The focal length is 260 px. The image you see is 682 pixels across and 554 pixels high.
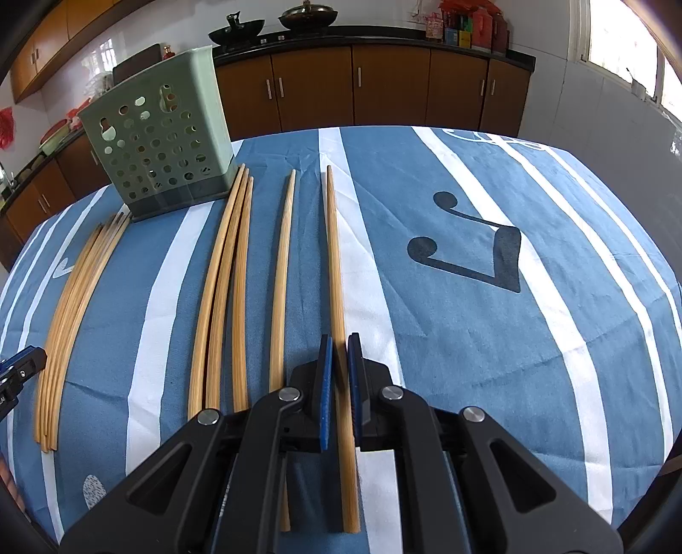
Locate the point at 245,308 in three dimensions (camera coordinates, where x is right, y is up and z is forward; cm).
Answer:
(-5.7, -1.9, 15.0)

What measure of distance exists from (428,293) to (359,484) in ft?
0.367

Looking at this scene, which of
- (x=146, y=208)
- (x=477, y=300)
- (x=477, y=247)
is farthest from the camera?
(x=146, y=208)

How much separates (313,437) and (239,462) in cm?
2.3

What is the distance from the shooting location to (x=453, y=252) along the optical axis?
172 millimetres

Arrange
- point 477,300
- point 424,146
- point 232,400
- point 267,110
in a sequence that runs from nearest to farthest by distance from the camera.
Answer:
point 232,400 < point 477,300 < point 424,146 < point 267,110

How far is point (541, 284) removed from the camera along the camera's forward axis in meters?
0.151

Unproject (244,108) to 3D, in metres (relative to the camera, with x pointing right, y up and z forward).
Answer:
(-0.481, 0.844, 1.060)

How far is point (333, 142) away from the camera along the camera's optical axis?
0.951 ft

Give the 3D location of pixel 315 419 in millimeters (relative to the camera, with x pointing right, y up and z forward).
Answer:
(-8, -43, 71)

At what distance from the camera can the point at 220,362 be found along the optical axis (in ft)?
0.417

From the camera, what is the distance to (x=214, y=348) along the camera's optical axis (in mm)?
129

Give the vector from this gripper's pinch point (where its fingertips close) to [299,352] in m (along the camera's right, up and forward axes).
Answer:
(-0.022, -0.003, 0.003)

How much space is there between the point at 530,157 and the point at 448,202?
0.245 metres

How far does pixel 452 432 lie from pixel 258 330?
0.368 feet

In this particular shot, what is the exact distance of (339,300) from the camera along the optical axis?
0.147m

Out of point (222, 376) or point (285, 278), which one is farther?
point (285, 278)

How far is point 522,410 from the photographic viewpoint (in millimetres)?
102

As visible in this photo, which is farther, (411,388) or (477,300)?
(477,300)

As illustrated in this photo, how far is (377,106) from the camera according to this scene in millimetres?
1179

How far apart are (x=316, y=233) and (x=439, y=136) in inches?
10.19

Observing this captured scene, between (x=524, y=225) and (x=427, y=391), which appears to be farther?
(x=524, y=225)

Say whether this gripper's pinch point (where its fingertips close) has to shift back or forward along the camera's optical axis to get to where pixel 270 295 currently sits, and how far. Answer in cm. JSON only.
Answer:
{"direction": "forward", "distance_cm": 2.7}

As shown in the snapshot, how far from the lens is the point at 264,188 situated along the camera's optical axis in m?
0.231

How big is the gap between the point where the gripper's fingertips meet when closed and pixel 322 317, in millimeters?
24

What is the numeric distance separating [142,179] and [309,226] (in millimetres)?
181

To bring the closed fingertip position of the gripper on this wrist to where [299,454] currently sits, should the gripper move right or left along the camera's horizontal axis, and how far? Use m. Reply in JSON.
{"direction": "left", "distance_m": 0.020}
